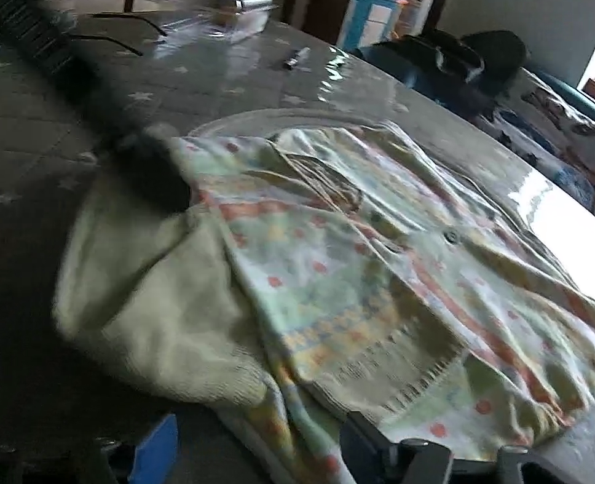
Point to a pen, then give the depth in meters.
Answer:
(297, 58), 0.606 meters

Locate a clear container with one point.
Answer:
(222,7)

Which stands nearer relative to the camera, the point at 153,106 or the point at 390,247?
the point at 390,247

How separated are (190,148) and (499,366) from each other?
0.823 feet

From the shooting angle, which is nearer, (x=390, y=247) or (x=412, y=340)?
(x=412, y=340)

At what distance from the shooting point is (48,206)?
25.2 centimetres

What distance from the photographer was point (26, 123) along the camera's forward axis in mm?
326

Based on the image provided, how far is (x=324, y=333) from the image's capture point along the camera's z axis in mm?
214

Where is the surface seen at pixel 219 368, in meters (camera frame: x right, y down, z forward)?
(-0.031, 0.049, 0.173)

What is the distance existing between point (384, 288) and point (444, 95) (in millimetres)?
1535

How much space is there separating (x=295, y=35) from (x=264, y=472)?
2.485ft

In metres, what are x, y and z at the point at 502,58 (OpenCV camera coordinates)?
(0.895, -0.824, 1.744)

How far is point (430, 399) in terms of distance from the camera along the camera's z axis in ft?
0.676

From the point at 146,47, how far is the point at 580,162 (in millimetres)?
1714

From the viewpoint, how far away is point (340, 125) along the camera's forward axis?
46.9 cm

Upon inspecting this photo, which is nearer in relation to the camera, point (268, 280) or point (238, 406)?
point (238, 406)

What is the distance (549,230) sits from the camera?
436 millimetres

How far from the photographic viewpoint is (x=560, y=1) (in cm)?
165.4

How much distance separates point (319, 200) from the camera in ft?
0.974
